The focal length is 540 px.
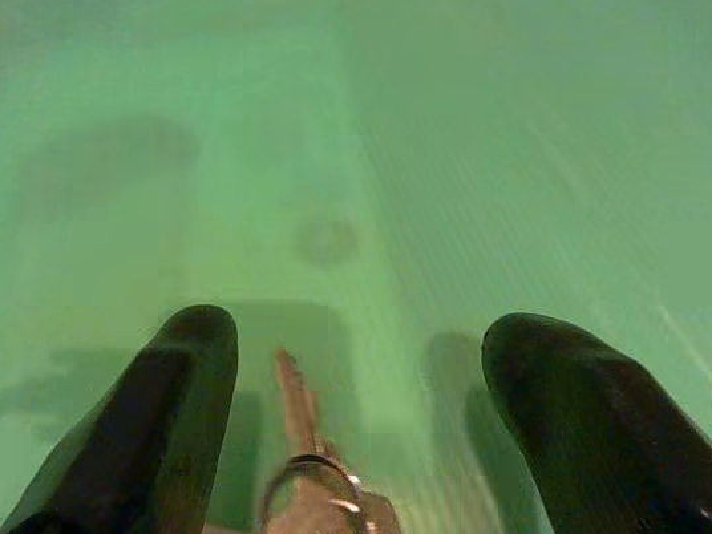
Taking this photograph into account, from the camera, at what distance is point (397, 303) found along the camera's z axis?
14.0 centimetres

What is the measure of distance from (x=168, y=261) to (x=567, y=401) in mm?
111

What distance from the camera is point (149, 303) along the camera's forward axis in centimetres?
14.2

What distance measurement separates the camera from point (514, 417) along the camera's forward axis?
9.7 cm

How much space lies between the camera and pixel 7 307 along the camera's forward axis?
0.142m

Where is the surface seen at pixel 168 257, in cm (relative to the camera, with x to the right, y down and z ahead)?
(-5.3, -0.3, 15.0)

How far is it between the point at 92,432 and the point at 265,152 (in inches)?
4.83

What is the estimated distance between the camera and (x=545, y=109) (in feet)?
0.587

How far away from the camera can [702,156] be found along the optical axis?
166 millimetres

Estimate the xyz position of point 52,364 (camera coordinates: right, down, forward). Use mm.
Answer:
(-77, 25, 132)

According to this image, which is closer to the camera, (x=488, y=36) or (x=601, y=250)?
(x=601, y=250)

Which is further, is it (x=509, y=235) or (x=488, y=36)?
(x=488, y=36)

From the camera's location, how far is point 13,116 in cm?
18.4

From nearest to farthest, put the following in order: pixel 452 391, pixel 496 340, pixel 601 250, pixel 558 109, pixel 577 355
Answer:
pixel 577 355 → pixel 496 340 → pixel 452 391 → pixel 601 250 → pixel 558 109

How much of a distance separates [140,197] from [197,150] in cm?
2.4

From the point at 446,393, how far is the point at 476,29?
5.56 inches

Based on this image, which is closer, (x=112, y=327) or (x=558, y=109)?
(x=112, y=327)

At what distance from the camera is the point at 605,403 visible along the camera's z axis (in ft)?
0.231

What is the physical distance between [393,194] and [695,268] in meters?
0.082

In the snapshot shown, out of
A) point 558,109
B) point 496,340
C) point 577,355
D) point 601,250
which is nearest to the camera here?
point 577,355

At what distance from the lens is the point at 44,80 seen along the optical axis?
19.4cm

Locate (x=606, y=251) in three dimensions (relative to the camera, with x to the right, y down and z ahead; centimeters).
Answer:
(6.7, -0.4, 14.8)
